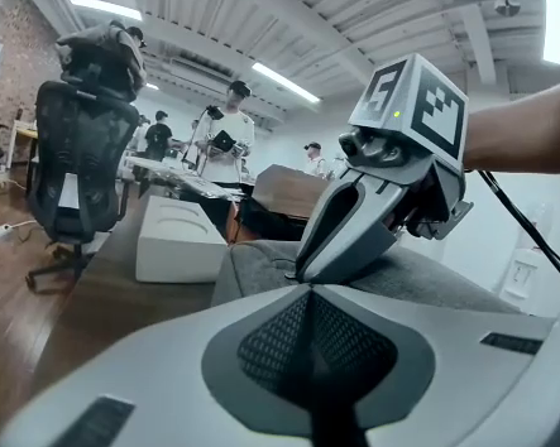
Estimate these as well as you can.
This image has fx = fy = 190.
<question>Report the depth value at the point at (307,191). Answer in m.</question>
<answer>Close to 0.50 m.</answer>
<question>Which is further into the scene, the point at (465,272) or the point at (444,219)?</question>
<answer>The point at (465,272) is further away.</answer>
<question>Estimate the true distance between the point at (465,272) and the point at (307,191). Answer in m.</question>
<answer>They're about 2.33 m apart.</answer>
